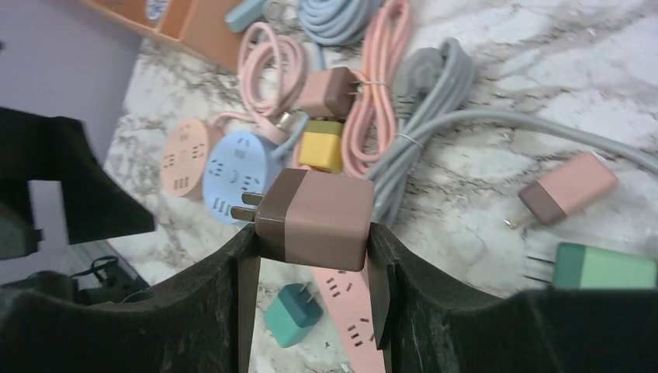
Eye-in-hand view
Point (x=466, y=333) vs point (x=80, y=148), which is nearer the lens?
point (x=466, y=333)
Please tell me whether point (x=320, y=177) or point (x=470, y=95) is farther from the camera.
point (x=470, y=95)
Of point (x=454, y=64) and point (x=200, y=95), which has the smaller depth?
point (x=454, y=64)
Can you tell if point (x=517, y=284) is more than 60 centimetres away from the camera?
no
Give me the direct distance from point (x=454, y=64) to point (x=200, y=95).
roughly 38.1 centimetres
